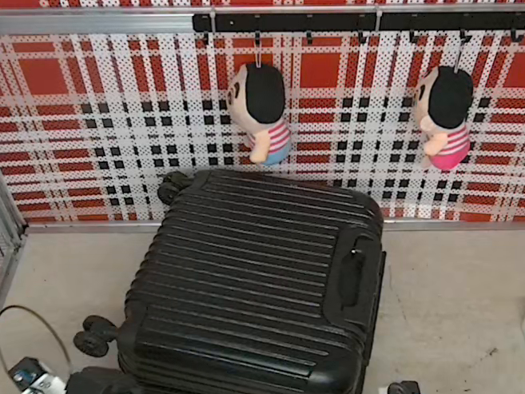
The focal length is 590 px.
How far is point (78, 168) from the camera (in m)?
1.173
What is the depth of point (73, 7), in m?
0.918
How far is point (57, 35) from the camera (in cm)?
95.1
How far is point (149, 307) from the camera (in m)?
0.834
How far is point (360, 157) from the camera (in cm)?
118.3
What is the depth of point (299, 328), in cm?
82.0
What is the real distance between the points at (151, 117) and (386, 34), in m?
0.444
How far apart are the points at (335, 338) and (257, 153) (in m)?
0.364
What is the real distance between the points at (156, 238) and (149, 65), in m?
0.309
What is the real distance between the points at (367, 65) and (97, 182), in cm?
58.2
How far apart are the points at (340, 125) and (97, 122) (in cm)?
45.7
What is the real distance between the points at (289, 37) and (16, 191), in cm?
64.2
